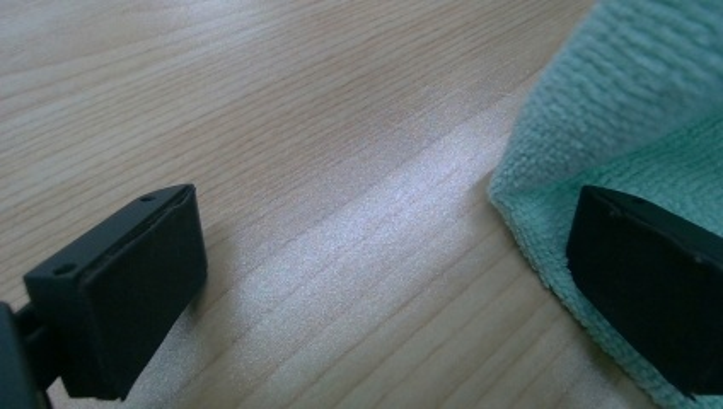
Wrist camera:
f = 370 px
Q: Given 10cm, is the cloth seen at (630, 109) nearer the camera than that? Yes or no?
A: yes
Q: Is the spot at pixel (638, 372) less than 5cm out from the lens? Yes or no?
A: no
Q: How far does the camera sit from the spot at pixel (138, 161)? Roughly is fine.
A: 11cm
